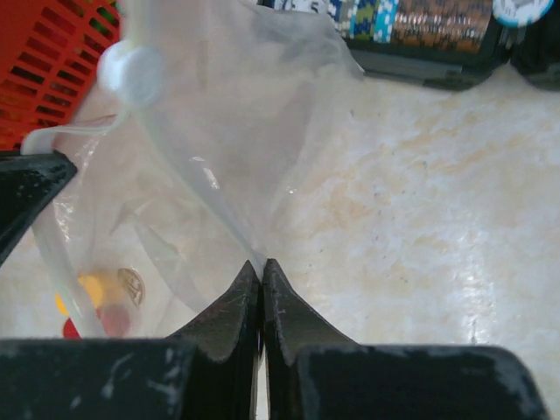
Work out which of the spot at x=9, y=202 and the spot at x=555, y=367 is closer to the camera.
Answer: Of the two, the spot at x=9, y=202 and the spot at x=555, y=367, the one nearest the camera is the spot at x=9, y=202.
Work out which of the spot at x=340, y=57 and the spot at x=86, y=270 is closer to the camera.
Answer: Of the two, the spot at x=340, y=57 and the spot at x=86, y=270, the one nearest the camera is the spot at x=340, y=57.
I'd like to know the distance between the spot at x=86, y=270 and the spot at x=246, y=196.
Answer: The direct distance between the spot at x=86, y=270 and the spot at x=246, y=196 works out to 21.0 centimeters.
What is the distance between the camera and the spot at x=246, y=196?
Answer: From the viewpoint of this photo, the spot at x=246, y=196 is 38.2 centimeters away.
